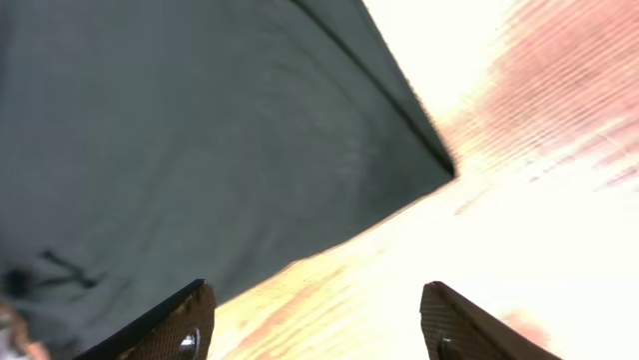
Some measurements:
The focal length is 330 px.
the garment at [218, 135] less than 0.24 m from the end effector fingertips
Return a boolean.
True
